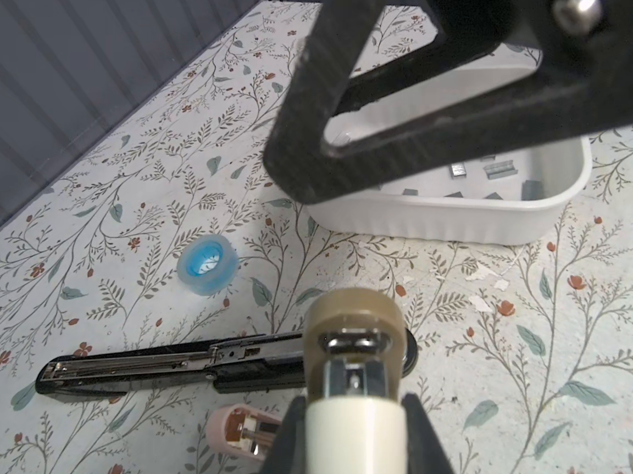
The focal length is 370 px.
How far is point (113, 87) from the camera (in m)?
0.567
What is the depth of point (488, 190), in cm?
34.3
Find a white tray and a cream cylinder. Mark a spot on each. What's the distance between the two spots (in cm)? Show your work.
White tray: pixel (434, 215), depth ≈ 28.9 cm
Cream cylinder: pixel (353, 426), depth ≈ 7.1 cm
Gap in the image plane ≈ 7.1 cm
Depth gap = 28.9 - 7.1 = 21.8 cm
Distance = √(gap in the image plane² + depth gap²) = √(7.1² + 21.8²) = 22.9 cm
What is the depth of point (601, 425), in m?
0.225
